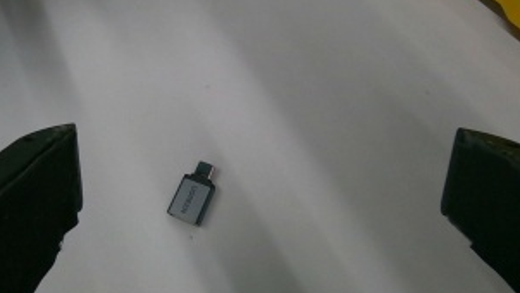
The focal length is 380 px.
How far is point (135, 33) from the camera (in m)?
0.215
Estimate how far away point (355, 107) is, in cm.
17.9
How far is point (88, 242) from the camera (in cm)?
16.1
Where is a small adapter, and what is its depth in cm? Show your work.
Location: (195, 193)
Edge pixels: (183, 219), (208, 164)
Apparent size = √((208 - 183)² + (219 - 164)²) = 60 px
True size ≈ 2.6 cm
Distance from the camera = focal length · true size / apparent size = 380 · 2.6 / 60 = 16.5 cm
